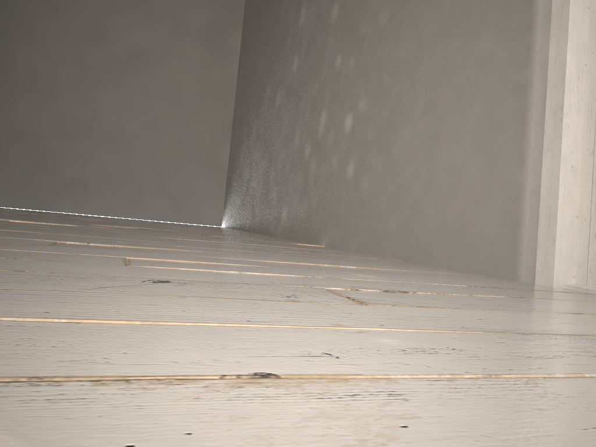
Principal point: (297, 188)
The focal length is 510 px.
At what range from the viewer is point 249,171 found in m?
4.56

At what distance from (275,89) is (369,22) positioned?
1.65 metres

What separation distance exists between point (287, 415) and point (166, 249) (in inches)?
45.5

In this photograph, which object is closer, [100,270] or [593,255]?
[100,270]

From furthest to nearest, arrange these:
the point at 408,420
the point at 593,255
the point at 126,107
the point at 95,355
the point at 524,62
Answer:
1. the point at 126,107
2. the point at 524,62
3. the point at 593,255
4. the point at 95,355
5. the point at 408,420

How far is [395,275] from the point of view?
124 cm

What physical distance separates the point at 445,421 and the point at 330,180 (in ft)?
8.10

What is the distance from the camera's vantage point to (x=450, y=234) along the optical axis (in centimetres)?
170

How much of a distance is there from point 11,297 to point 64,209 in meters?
4.99

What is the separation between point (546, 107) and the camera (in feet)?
4.66

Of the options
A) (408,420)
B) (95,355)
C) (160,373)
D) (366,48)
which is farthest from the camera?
(366,48)

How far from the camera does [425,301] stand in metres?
0.80

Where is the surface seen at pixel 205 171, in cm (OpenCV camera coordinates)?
(-99, -18, 554)

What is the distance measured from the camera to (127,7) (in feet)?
17.5

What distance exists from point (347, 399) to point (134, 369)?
0.13 metres

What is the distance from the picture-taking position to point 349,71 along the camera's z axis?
2.67 metres

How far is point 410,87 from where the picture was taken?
2.06 metres

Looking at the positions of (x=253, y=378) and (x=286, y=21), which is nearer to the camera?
(x=253, y=378)

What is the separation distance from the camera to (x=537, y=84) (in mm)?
1420

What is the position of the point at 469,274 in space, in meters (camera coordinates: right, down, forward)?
(0.51, 0.26, 1.53)

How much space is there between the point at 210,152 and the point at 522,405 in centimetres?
538

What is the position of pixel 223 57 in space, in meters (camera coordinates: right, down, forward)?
(-0.82, -1.44, 5.65)

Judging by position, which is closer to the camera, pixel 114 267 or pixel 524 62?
pixel 114 267
